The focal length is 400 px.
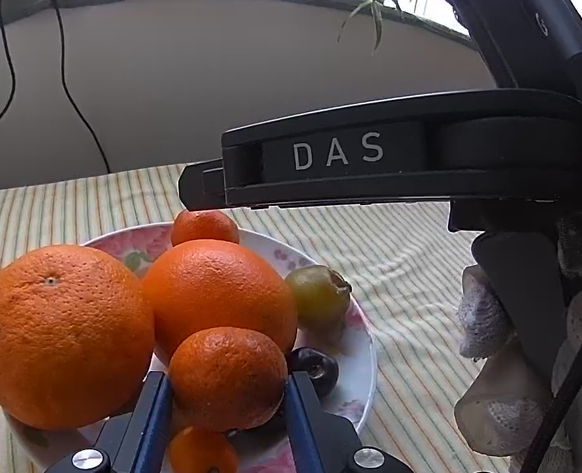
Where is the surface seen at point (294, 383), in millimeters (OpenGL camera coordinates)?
(2, -42, -111)

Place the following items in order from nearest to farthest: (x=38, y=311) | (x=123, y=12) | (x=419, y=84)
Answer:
(x=38, y=311) → (x=123, y=12) → (x=419, y=84)

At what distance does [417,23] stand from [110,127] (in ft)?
1.596

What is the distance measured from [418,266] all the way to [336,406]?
0.176 meters

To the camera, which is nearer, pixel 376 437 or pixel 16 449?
pixel 16 449

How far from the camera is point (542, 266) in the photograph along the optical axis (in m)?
0.087

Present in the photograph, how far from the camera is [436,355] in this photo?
0.232m

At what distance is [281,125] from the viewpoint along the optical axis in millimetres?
90

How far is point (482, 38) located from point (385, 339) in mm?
189

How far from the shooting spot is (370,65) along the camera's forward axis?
563 mm

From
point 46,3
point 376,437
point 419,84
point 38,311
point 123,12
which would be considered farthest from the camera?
point 419,84

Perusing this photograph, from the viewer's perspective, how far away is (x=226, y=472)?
0.117 metres

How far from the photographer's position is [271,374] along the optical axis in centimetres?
11.0

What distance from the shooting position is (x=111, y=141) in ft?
1.514

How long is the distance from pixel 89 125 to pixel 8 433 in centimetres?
39.5

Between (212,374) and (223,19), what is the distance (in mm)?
459

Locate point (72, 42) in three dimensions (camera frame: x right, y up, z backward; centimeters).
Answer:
(-23.4, 22.9, -36.7)

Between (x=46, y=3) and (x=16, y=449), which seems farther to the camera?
(x=46, y=3)

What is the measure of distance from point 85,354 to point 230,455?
0.195 feet

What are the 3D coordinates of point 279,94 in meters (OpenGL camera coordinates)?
(-0.011, 0.195, -0.529)

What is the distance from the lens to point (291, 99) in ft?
1.775

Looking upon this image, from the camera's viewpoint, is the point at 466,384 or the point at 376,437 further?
the point at 466,384

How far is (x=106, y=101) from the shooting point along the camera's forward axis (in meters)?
0.428
